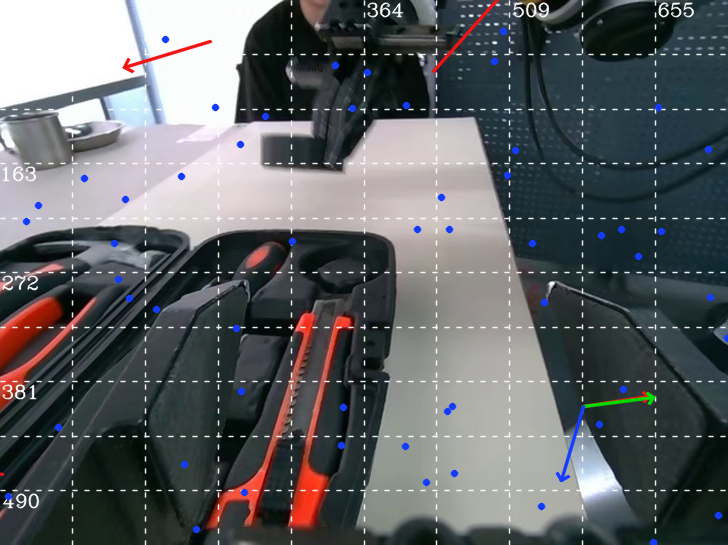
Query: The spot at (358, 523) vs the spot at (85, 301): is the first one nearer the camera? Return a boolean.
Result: true
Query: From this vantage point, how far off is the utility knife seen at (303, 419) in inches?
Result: Roughly 7.3 inches.
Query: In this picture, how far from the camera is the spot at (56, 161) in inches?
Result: Estimated at 24.8 inches.
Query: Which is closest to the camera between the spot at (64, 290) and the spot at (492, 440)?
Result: The closer one is the spot at (492, 440).
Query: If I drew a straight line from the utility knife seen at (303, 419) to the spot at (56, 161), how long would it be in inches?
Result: It's about 25.4 inches.
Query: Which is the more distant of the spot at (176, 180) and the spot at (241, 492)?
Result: The spot at (176, 180) is further.
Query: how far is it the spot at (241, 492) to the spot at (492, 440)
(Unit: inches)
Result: I get 4.1 inches.
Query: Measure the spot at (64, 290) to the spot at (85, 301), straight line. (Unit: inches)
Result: My estimate is 0.5 inches.
